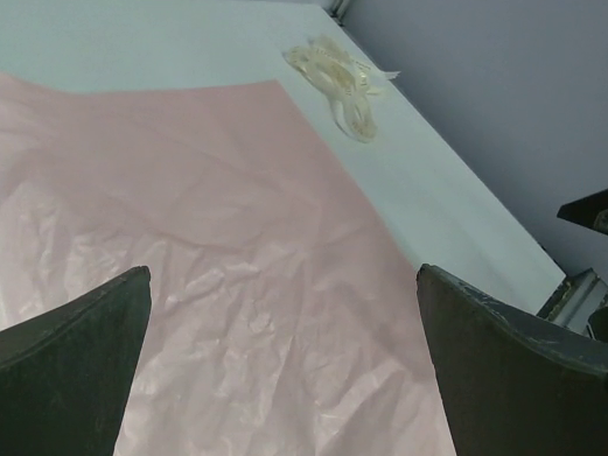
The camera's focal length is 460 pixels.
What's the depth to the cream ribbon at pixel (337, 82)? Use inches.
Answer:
30.1 in
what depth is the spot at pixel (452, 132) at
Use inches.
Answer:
36.3 in
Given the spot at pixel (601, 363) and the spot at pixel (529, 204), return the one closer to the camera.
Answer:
The spot at pixel (601, 363)
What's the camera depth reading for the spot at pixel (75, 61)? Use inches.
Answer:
19.8 in
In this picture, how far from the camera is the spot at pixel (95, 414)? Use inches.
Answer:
4.1 in
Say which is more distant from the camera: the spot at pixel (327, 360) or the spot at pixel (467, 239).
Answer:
The spot at pixel (467, 239)
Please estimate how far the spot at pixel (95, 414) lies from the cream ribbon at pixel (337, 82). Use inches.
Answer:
28.7 in
